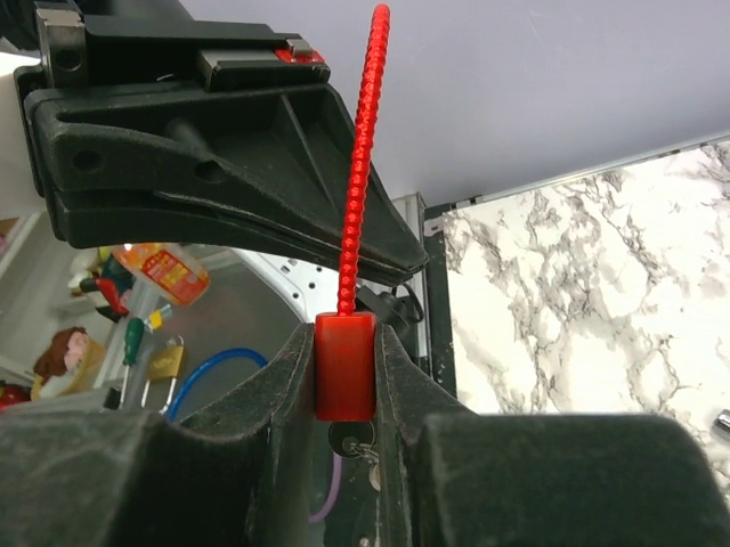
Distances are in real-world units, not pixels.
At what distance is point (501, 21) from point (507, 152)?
183mm

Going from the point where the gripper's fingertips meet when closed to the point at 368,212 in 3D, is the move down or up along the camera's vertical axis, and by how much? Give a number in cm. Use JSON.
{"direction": "up", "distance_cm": 4.3}

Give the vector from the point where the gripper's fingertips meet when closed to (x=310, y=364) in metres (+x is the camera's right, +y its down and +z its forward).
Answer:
(-0.007, 0.001, -0.044)

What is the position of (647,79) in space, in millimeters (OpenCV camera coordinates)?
(341, -240, 540)

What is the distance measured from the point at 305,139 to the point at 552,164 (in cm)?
57.3

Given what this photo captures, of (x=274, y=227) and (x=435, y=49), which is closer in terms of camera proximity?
(x=274, y=227)

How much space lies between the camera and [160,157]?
130mm

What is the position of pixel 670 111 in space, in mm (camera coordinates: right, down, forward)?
(389, -213, 570)

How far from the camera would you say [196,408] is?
0.632 m

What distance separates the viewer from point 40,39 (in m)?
0.117

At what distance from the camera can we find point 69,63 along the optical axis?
11.9 centimetres

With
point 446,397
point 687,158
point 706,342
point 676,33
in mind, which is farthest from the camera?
point 687,158

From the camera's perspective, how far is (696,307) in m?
0.448

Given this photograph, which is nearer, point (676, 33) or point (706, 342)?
point (706, 342)

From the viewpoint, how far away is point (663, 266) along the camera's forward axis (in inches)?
19.10

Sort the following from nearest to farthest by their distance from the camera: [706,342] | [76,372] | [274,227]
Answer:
[274,227] → [706,342] → [76,372]

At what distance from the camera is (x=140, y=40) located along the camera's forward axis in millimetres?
133

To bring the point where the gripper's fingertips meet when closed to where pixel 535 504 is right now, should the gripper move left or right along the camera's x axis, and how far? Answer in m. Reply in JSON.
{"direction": "right", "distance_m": 0.017}

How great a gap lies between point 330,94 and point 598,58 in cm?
48.9

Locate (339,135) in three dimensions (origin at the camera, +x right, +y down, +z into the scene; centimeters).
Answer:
(-1.1, -5.5, 17.6)

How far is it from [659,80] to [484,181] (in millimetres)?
247

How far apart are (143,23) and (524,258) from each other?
50.6 cm

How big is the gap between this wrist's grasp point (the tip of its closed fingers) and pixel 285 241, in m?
0.041

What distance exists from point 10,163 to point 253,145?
73 mm

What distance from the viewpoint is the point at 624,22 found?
49.0 centimetres

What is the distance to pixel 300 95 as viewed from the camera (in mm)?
166

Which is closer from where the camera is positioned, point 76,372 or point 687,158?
point 687,158
